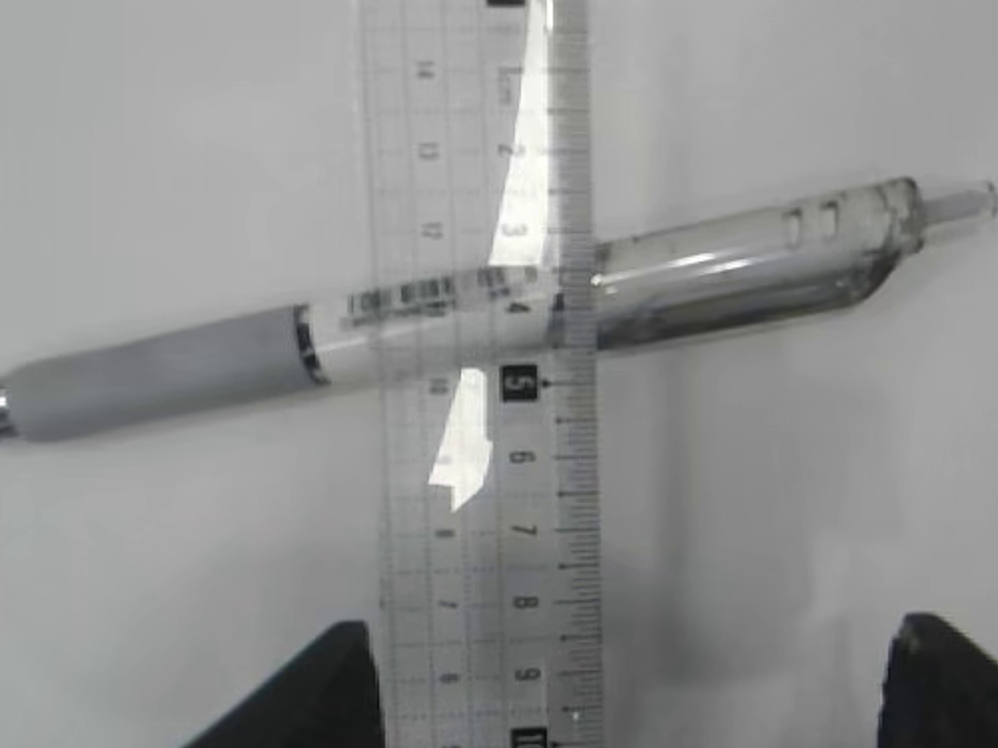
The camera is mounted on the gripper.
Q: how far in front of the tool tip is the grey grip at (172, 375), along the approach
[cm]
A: Approximately 2.4 centimeters.
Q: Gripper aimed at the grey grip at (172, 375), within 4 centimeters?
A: No.
